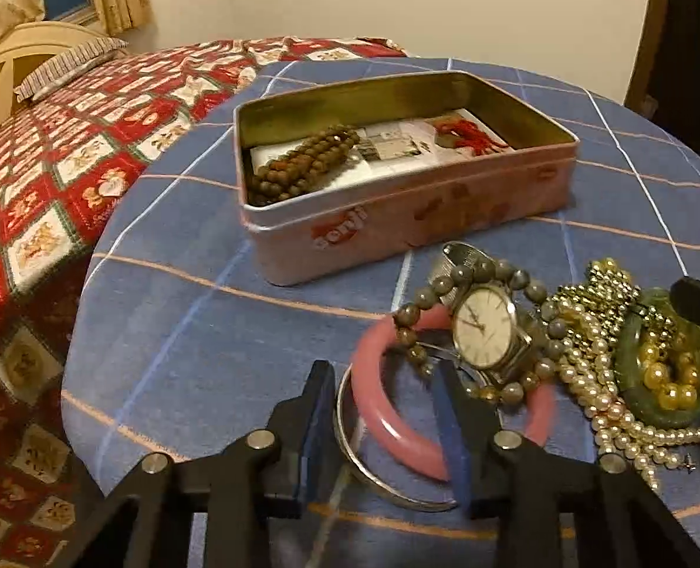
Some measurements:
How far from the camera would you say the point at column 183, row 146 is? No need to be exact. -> 29 cm
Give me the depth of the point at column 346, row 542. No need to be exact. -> 9 cm
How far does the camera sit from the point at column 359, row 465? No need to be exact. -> 11 cm
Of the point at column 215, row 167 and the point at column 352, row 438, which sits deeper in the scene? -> the point at column 215, row 167
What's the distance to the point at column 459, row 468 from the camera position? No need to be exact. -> 7 cm
